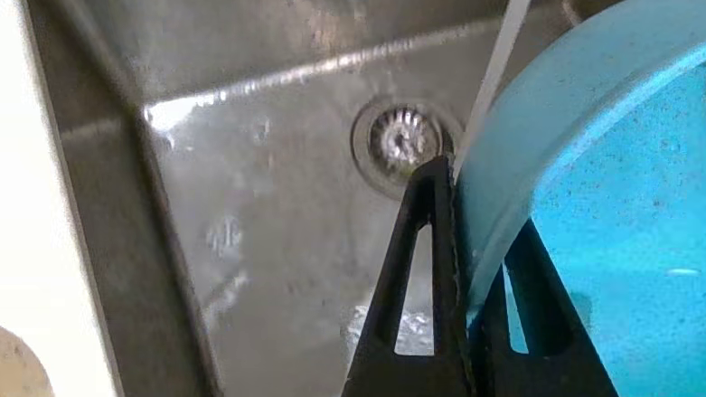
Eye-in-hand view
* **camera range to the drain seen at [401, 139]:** 0.575 metres
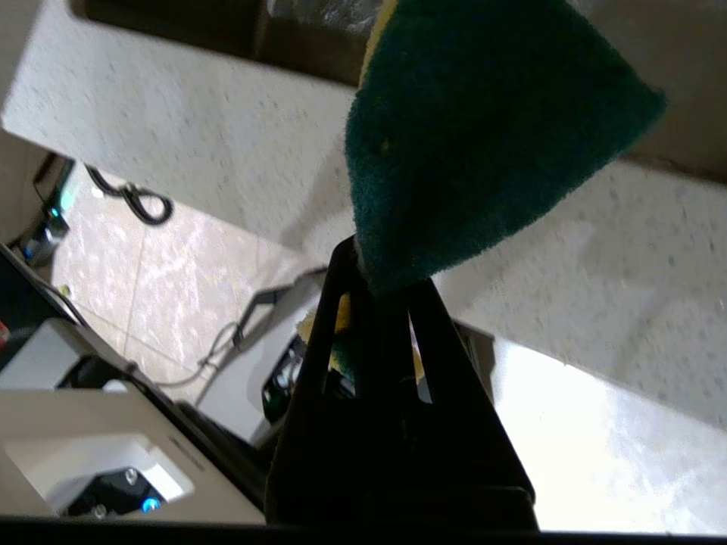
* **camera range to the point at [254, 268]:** 1.353 metres
